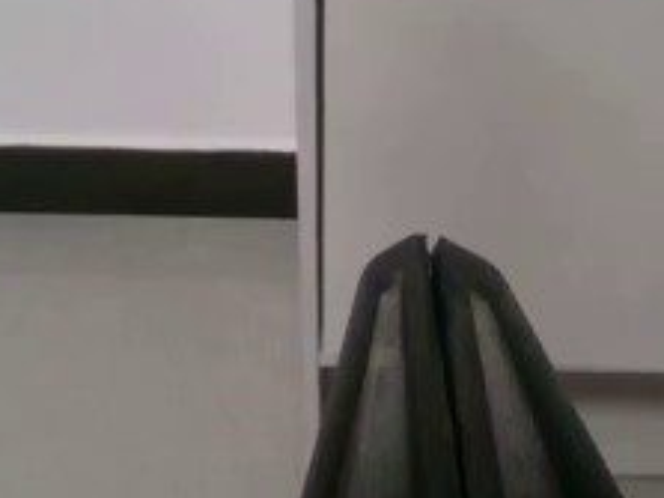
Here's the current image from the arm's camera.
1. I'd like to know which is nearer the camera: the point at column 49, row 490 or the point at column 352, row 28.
The point at column 352, row 28.
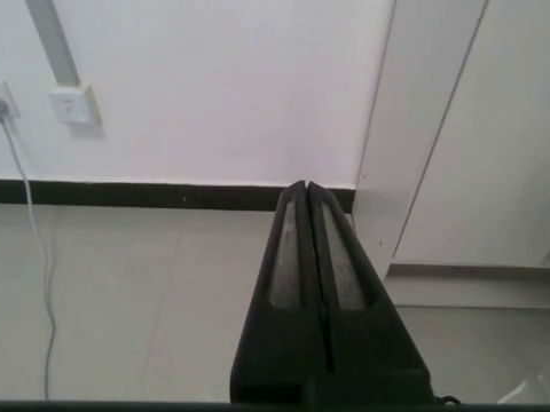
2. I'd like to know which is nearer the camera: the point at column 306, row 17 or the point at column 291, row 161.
The point at column 306, row 17.
